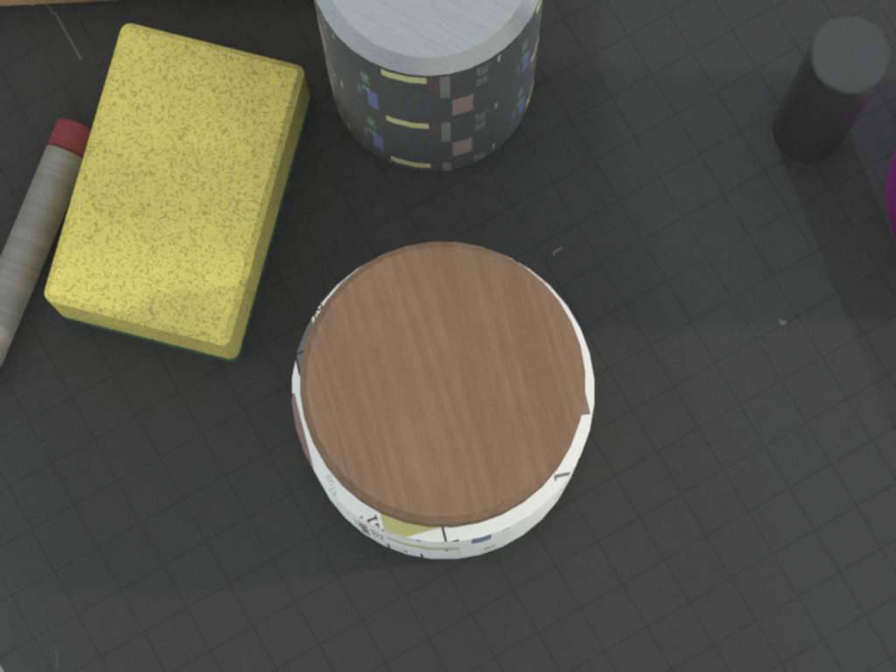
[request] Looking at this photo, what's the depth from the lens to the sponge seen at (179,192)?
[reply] approx. 73.0 cm
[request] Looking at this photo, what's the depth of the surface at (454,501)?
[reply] approx. 65.7 cm
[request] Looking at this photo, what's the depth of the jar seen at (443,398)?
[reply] approx. 66.1 cm
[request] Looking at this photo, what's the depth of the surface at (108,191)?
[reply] approx. 73.0 cm
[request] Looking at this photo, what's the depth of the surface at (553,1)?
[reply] approx. 77.8 cm
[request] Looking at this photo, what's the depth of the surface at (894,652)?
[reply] approx. 74.3 cm
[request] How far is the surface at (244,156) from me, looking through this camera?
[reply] approx. 73.2 cm
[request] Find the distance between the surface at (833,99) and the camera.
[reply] approx. 69.4 cm
